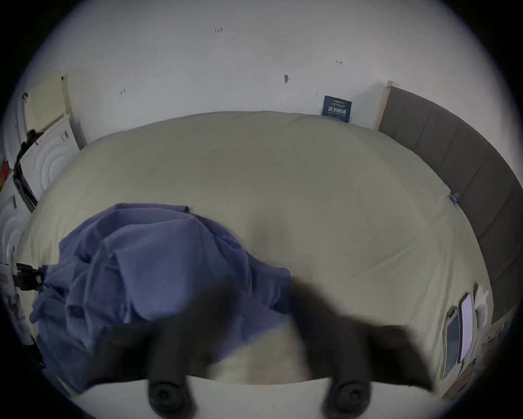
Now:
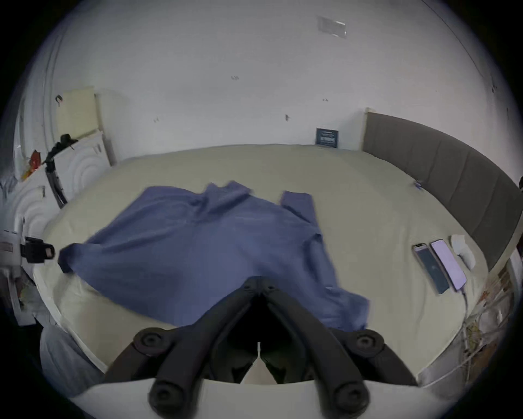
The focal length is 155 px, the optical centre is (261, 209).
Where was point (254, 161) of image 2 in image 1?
[226, 138]
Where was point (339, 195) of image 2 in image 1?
[370, 232]
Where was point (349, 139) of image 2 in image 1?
[364, 114]
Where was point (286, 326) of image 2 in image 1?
on the gripper
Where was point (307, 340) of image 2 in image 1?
on the gripper
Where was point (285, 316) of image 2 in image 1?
on the gripper
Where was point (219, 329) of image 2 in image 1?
on the gripper
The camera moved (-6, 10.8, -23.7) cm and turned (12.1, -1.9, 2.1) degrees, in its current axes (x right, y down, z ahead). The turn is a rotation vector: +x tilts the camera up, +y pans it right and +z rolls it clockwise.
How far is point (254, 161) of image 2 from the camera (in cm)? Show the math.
Match in image 1: (226, 138)
Lens distortion: too large to triangulate
Depth by eye ≈ 66.9 cm
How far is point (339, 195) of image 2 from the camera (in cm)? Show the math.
Match in image 1: (370, 232)
Lens distortion: too large to triangulate
Depth by eye ≈ 41.1 cm
